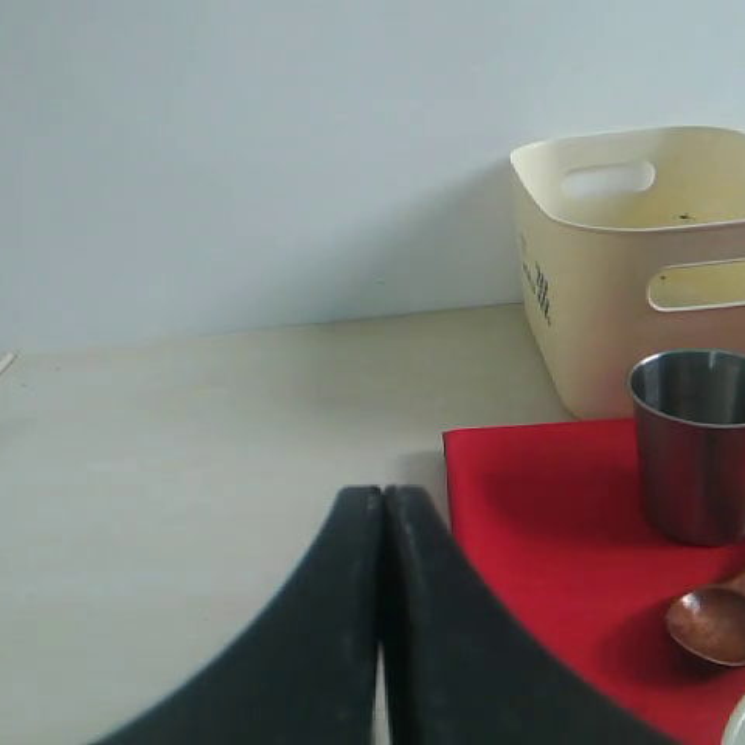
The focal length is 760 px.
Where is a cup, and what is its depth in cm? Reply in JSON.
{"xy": [711, 407], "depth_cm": 39.6}
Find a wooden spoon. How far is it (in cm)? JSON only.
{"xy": [717, 620], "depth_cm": 32.7}
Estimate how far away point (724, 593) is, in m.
0.336
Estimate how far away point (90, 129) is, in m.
0.607
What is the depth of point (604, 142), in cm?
61.6
